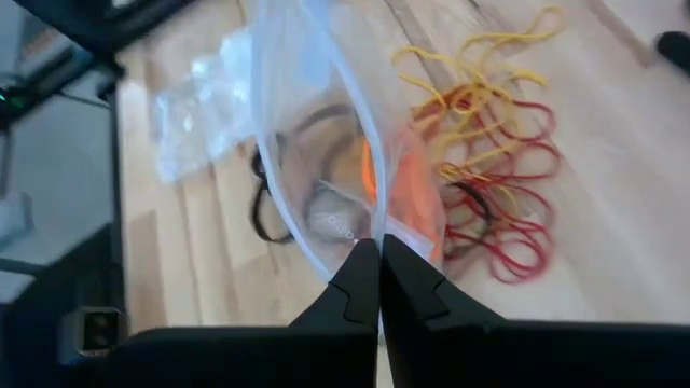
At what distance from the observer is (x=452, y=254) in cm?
27.1

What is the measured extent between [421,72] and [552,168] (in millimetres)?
146

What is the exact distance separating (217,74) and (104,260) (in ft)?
0.850

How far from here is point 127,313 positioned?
37.4 cm

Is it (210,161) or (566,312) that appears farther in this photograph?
(210,161)

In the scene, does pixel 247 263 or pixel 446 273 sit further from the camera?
pixel 247 263

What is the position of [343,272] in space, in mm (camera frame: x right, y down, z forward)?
(0, 17, 78)

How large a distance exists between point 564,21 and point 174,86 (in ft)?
1.473

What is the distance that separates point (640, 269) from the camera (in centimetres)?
22.6

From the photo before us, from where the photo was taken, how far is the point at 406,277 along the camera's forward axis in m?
0.075

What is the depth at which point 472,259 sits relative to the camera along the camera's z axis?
265 mm

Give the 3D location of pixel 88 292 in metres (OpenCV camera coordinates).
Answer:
(-0.264, 0.102, 0.359)

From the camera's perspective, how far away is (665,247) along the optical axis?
225mm

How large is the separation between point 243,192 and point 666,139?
1.171 ft

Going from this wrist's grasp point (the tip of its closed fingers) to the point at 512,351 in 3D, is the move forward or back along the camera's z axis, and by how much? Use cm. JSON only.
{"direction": "back", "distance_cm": 7.4}

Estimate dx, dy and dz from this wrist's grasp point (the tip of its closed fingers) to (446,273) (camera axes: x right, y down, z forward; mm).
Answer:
(69, 42, 160)

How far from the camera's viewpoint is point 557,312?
0.235 m

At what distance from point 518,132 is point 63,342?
17.68 inches

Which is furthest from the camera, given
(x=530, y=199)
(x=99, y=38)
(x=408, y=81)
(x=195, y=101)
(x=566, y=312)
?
(x=99, y=38)

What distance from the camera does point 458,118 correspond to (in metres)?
0.302

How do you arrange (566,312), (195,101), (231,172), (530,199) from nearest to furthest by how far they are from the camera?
(566,312) → (530,199) → (231,172) → (195,101)

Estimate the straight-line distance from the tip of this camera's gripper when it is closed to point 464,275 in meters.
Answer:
0.180

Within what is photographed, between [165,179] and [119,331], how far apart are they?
0.171 metres

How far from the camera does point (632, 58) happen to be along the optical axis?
0.267 meters

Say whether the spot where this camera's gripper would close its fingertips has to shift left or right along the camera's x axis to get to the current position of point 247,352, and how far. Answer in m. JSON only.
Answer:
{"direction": "left", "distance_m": 0.020}

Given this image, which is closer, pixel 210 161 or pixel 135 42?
pixel 210 161

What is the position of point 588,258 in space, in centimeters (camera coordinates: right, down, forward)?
(16.9, 4.4, 23.8)
